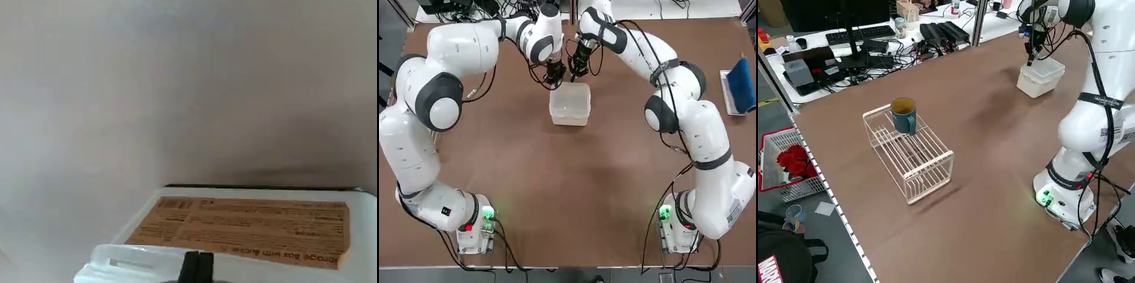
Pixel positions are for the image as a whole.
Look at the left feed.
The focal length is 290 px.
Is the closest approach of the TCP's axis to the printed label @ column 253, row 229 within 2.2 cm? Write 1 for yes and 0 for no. 0
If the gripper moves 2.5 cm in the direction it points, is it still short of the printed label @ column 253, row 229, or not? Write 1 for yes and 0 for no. 1
